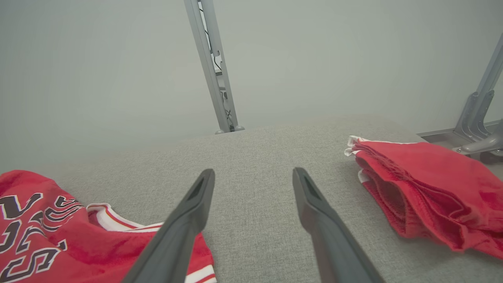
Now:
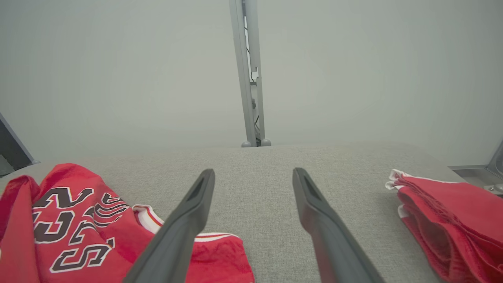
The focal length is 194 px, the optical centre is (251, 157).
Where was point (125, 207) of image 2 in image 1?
[78, 208]
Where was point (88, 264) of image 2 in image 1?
[36, 270]
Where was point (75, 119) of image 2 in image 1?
[32, 126]
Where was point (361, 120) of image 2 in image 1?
[330, 96]
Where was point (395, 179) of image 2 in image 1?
[353, 145]
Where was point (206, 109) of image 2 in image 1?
[172, 101]
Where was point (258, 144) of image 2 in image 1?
[232, 131]
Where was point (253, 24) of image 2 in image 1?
[208, 4]
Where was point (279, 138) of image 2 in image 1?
[251, 123]
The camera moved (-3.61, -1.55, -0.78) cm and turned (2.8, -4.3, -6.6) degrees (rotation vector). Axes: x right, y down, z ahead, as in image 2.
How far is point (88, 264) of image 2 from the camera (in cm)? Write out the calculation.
Same point in image 1: (36, 270)
Lens distortion: too large to triangulate
Depth: about 18.5 cm
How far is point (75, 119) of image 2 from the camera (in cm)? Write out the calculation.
Same point in image 1: (32, 126)
Lens distortion: too large to triangulate
Depth: about 73.6 cm
